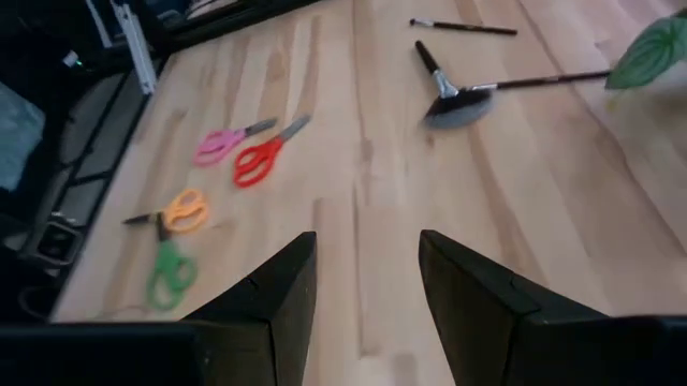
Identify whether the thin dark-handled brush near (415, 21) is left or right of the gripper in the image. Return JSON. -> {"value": "right"}
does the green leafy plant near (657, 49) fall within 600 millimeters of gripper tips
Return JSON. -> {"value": true}
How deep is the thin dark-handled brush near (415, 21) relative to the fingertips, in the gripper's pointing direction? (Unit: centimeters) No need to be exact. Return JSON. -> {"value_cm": 43}
